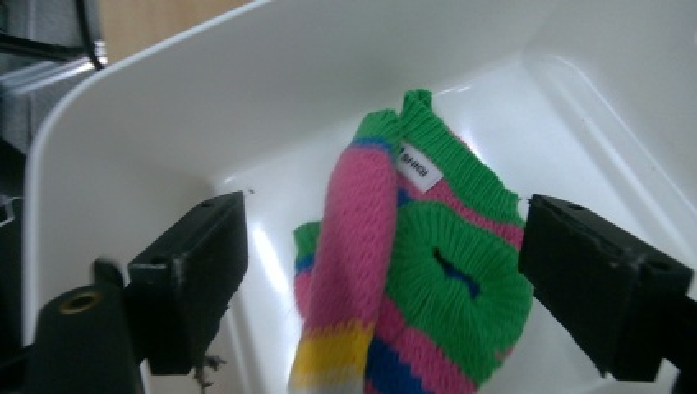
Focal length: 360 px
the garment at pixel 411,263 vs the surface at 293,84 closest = garment at pixel 411,263
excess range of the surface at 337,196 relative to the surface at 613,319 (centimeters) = 8
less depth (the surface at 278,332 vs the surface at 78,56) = surface at 278,332
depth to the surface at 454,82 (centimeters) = 23
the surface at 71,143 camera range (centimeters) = 14
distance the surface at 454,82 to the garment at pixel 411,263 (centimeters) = 14
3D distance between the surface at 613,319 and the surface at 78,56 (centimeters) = 152
